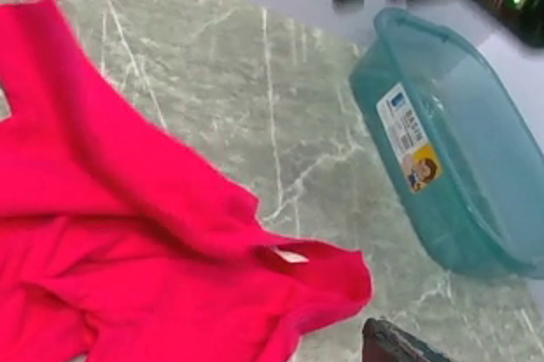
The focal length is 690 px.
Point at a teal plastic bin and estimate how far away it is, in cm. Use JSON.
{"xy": [466, 135], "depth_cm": 96.1}
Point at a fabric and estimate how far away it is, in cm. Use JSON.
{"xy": [84, 235], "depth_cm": 49.8}
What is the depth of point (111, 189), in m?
0.512
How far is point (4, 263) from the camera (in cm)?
46.1
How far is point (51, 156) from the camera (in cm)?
51.9
